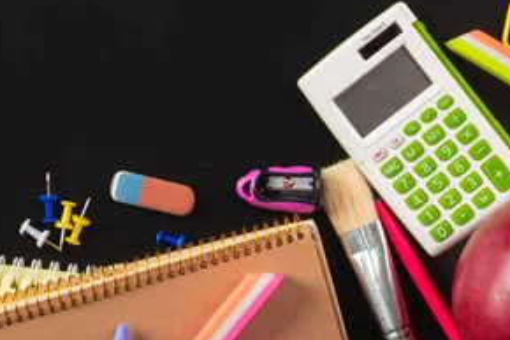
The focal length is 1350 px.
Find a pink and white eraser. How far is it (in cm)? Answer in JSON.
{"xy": [233, 317], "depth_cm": 57.3}
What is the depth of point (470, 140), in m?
0.611
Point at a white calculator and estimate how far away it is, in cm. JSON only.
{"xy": [417, 129], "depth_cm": 61.2}
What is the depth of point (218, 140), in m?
0.616
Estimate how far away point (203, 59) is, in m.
0.616
